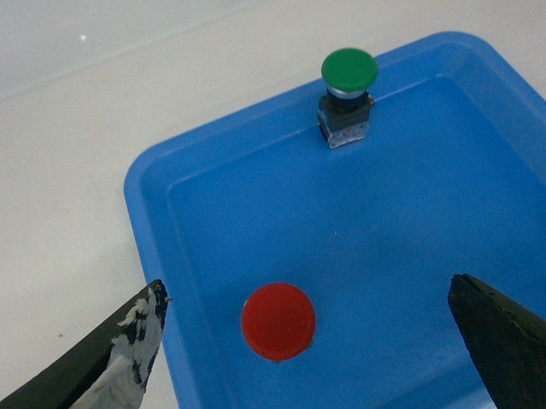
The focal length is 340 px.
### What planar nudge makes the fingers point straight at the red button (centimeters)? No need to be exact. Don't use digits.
left by one centimetre, then down by seven centimetres

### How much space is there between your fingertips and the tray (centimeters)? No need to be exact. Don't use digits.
twenty centimetres

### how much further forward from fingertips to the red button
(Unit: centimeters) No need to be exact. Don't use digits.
five centimetres

